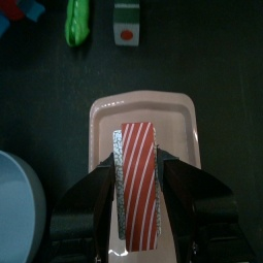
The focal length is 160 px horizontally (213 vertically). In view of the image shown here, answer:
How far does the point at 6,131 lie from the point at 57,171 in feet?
0.296

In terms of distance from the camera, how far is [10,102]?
243 mm

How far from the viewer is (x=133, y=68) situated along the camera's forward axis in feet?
0.814

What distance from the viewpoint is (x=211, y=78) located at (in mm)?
244

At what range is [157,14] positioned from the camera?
0.853 feet

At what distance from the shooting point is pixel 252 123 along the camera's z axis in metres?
0.232

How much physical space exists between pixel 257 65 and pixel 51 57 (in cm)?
31.9

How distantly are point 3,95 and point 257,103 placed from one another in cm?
38.2

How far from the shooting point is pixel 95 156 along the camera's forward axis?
226 mm

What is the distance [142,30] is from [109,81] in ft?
0.271

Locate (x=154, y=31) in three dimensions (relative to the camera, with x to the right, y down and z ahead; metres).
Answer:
(0.036, -0.119, 0.256)

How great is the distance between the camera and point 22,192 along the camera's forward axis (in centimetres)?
22.3

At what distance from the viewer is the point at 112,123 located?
0.236 metres

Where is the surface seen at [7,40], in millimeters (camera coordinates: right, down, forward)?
(-197, -109, 258)
